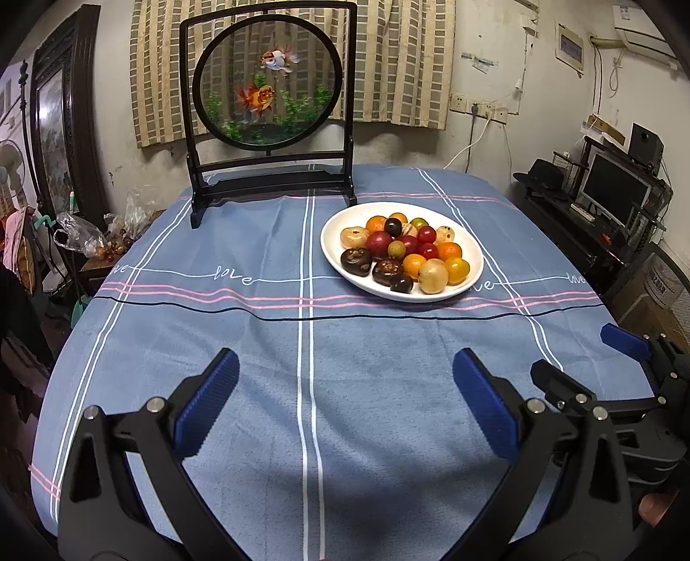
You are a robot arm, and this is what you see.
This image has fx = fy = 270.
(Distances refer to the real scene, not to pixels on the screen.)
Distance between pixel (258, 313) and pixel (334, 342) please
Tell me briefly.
My estimate is 10.3 cm.
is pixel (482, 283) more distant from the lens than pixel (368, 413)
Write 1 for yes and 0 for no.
1
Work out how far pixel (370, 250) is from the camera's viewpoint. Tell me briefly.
Maybe 38.0 cm.
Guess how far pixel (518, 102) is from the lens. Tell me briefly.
The depth is 92.8 cm.
